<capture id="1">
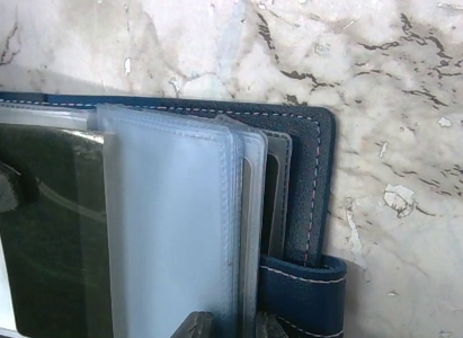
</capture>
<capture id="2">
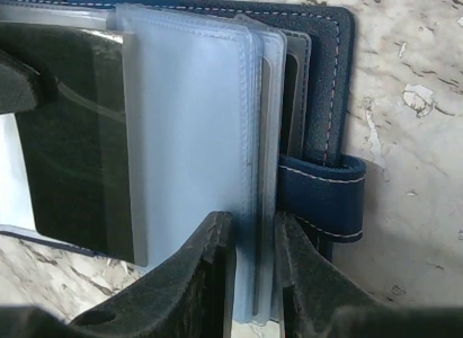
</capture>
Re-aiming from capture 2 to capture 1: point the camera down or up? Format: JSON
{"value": "up"}
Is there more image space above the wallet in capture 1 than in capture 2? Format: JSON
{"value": "yes"}
